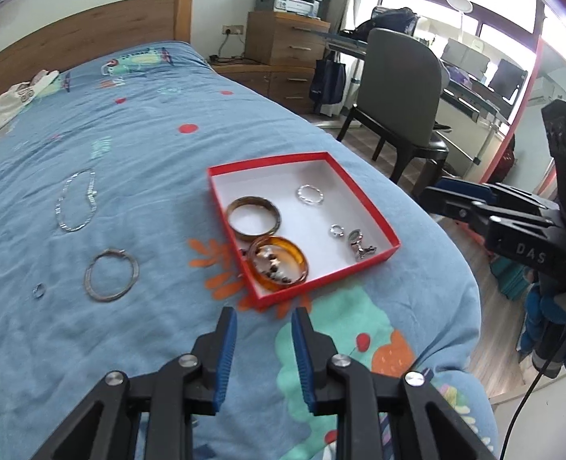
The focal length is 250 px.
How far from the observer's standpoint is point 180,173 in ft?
1.216

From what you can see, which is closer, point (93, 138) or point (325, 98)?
point (93, 138)

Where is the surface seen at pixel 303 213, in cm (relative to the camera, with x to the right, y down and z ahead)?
(3.0, -2.4, 35.5)

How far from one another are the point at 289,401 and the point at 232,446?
70 mm

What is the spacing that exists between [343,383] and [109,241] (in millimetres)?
312

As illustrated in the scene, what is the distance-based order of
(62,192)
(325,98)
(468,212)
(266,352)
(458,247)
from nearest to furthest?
(468,212) < (266,352) < (62,192) < (458,247) < (325,98)

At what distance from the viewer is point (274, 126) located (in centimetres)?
52.5

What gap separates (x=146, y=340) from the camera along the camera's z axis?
7.86 inches

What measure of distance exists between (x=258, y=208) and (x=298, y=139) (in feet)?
0.777

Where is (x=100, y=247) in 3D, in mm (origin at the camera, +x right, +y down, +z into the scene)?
(-231, 17, 252)

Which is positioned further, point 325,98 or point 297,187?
point 325,98

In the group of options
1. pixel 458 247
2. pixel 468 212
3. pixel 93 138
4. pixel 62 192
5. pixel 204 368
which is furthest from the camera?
pixel 458 247

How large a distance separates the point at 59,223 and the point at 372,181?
1.786ft

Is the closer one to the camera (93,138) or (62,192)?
(62,192)

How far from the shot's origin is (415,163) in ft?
5.415

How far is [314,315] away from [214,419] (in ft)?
0.486

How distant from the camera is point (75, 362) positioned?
161 mm

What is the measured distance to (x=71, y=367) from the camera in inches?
6.11

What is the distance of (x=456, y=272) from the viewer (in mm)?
332

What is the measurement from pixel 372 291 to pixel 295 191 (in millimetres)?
188

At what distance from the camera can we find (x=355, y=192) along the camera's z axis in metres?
0.366

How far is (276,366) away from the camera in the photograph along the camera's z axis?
212 millimetres

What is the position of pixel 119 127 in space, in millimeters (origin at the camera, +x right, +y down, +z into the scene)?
(-391, -262, 471)
